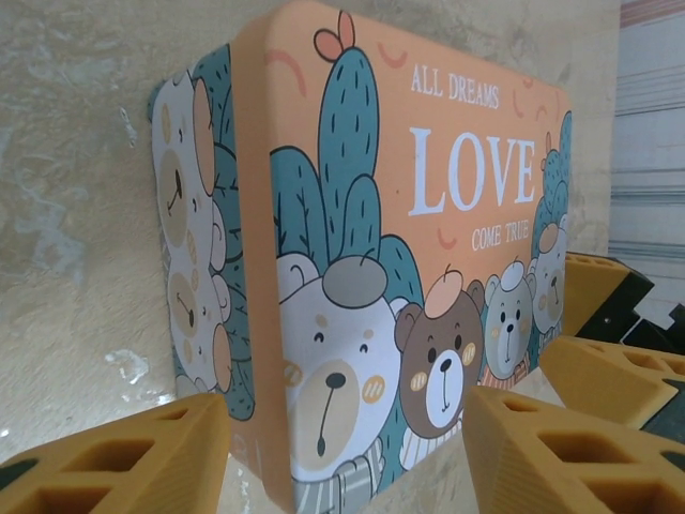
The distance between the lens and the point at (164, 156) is 12.9 centimeters.
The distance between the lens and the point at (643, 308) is 56.5 centimeters.
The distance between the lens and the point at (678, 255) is 52.7 centimeters.
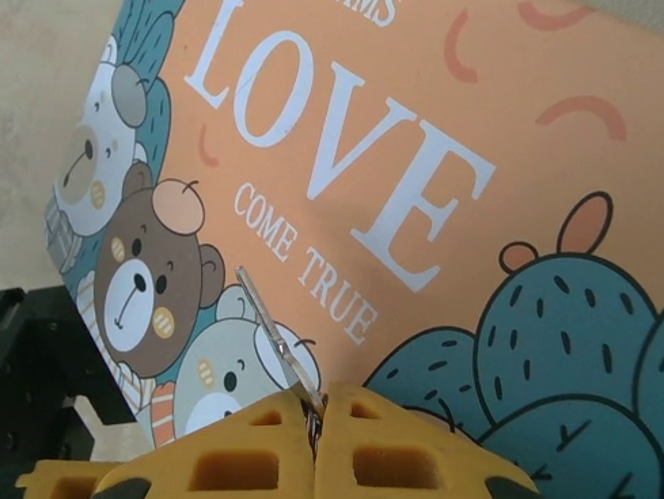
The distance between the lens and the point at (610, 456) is 7.1 centimeters.
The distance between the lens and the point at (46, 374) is 18.7 centimeters.
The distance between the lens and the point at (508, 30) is 7.9 centimeters.
